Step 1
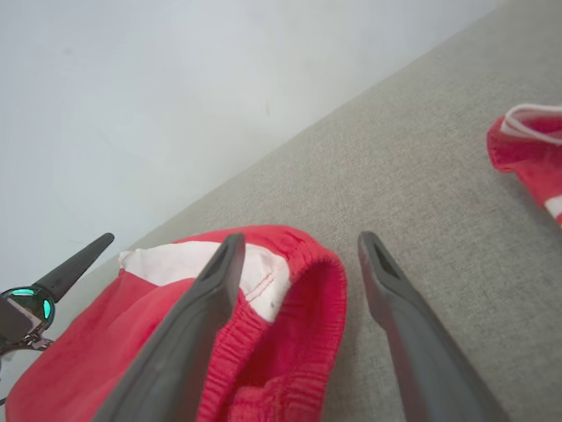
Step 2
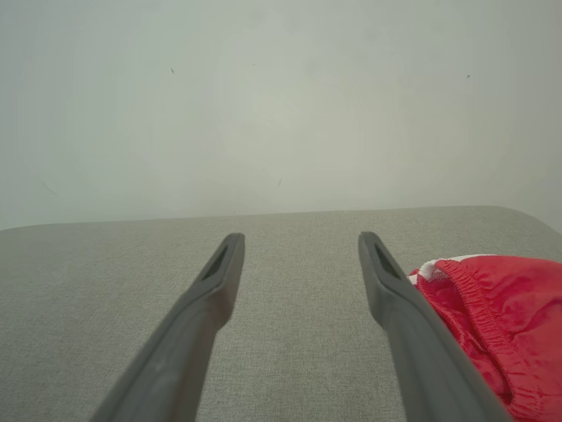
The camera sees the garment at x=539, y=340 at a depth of 163 mm.
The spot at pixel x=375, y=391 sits 200 mm from the camera.
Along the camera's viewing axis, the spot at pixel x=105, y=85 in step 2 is 553 mm out.
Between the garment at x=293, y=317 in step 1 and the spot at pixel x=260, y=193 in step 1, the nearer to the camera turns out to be the garment at x=293, y=317 in step 1.
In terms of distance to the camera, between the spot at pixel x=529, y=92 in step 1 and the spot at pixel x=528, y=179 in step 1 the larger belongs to the spot at pixel x=529, y=92 in step 1.
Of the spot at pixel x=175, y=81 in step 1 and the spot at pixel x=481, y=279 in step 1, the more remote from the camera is the spot at pixel x=175, y=81 in step 1.
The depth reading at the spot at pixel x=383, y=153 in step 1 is 187 mm.
